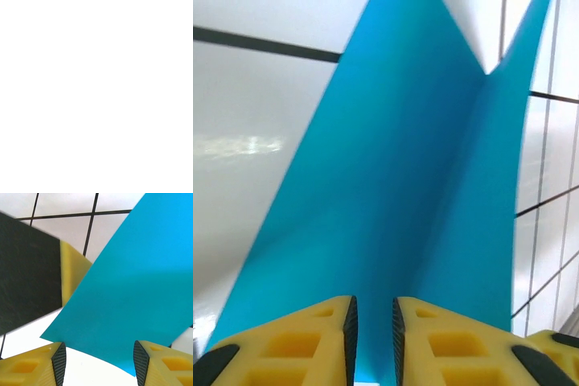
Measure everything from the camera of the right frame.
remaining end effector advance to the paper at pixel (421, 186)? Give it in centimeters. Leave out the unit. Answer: 8.4
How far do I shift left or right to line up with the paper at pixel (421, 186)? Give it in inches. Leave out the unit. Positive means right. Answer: +1.0
